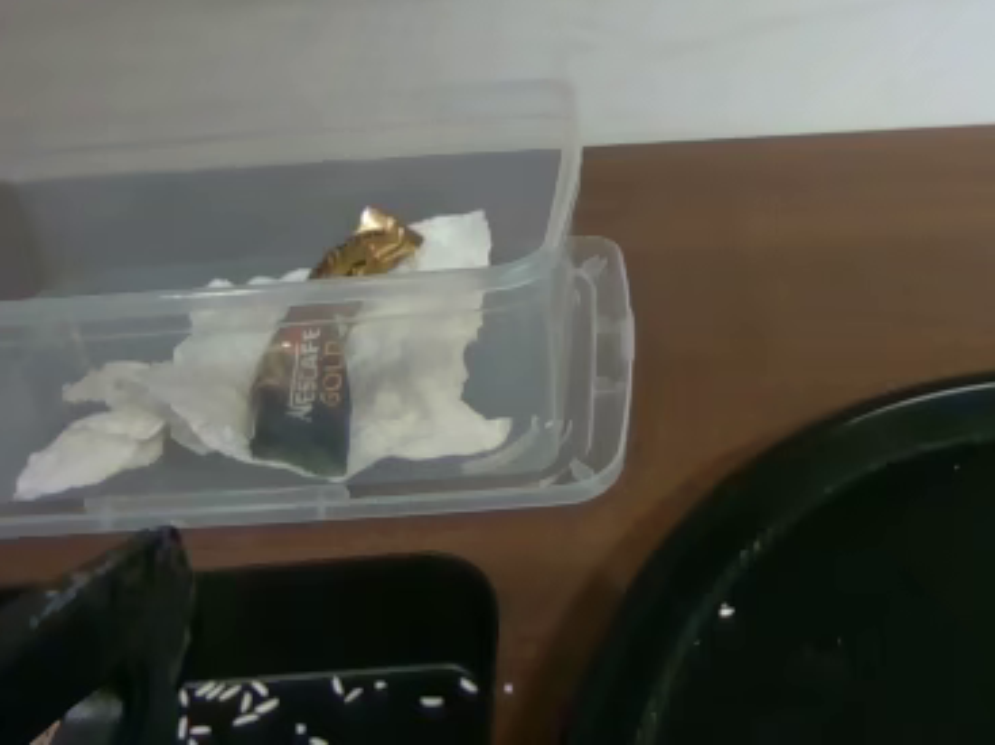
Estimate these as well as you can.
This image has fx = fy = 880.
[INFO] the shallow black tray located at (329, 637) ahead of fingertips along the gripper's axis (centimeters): 12.0
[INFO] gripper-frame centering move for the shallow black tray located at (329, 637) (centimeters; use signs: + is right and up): (-9.2, -15.1)
